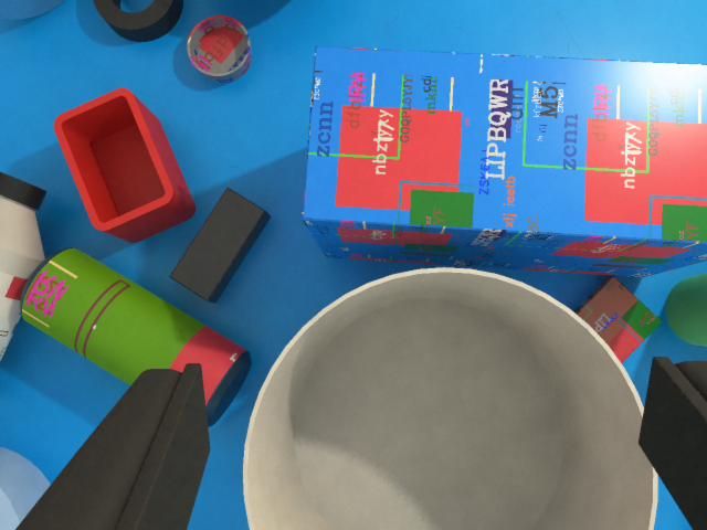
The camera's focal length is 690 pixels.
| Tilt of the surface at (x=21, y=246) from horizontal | 66° |
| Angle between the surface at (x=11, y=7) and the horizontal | 90° |
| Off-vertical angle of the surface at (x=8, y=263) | 38° |
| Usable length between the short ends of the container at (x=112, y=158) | 7 centimeters |
